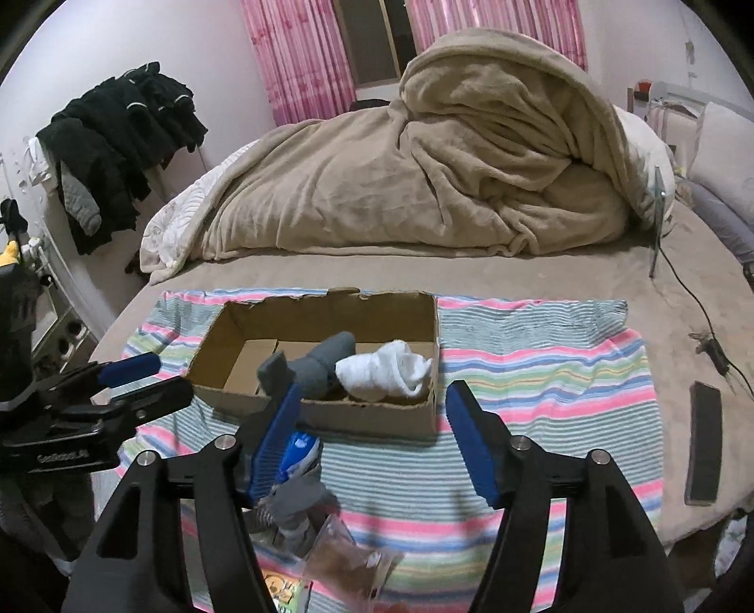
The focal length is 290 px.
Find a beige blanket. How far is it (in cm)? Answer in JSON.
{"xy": [498, 150], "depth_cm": 37.7}
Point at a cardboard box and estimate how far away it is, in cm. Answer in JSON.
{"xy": [247, 333], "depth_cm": 35.8}
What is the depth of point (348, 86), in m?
2.13
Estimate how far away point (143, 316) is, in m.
0.54
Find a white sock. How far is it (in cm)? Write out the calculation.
Pixel: (394, 371)
Endpoints: (381, 346), (386, 396)
Span in the image = sqrt((386 - 381)**2 + (396 - 346)**2) = 50 px
Real span ~ 4.0 cm
Distance = focal length * real span / span in the image = 290 * 4.0 / 50 = 23.2 cm
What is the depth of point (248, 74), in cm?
198.5
